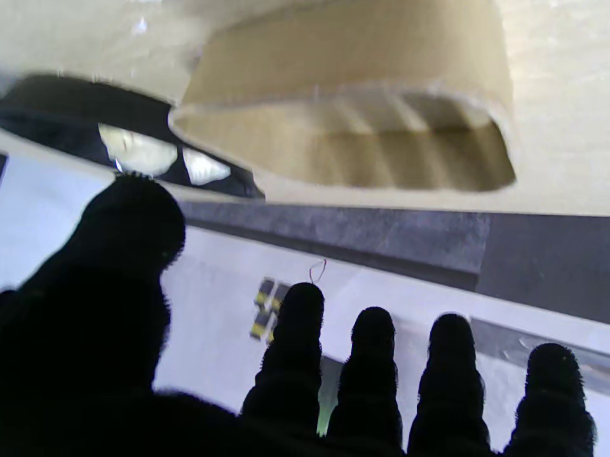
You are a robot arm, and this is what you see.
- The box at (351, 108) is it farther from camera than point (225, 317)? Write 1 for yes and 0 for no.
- 0
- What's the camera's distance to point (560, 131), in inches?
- The depth is 7.5 in.
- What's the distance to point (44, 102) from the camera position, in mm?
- Close to 252 mm.
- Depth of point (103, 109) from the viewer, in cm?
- Its depth is about 25.3 cm.
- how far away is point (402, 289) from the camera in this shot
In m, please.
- I'd estimate 0.424 m.
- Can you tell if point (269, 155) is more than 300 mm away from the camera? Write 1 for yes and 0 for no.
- 0
